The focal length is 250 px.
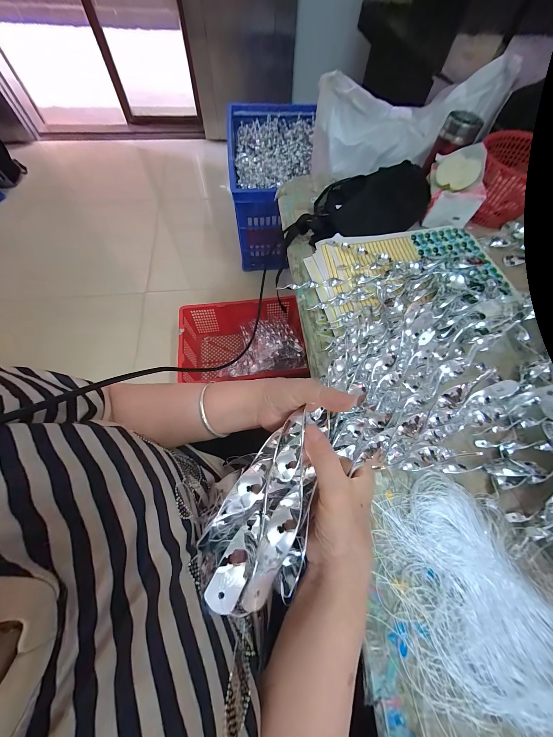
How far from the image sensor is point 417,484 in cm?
34.1

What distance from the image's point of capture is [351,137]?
2.137 feet

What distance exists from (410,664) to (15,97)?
10.260 feet

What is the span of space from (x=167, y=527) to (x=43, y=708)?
0.083 metres

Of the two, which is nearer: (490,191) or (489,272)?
(489,272)

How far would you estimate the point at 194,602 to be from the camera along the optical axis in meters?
0.169

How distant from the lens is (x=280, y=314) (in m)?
1.137

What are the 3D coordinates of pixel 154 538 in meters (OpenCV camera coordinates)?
(-0.084, 0.117, 0.172)

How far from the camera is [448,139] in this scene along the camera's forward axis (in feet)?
1.871

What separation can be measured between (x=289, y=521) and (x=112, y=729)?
0.431 feet

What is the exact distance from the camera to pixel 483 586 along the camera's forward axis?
0.288 metres

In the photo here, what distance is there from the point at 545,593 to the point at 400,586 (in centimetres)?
17.2

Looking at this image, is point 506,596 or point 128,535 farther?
point 506,596

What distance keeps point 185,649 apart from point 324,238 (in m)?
0.603

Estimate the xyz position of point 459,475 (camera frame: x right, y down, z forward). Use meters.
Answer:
(0.255, 0.150, 0.348)

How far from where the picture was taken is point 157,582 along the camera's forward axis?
158 millimetres

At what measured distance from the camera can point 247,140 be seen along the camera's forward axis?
1.366 meters

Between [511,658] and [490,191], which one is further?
[490,191]

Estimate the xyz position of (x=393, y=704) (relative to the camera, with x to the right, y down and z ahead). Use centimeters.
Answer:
(11.9, 34.1, 25.2)

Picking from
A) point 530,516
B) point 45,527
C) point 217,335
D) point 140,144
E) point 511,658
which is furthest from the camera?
point 140,144

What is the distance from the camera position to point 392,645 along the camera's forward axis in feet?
0.886

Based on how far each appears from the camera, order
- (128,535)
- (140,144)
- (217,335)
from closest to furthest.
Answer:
(128,535) → (217,335) → (140,144)

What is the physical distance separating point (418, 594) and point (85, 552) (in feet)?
1.133
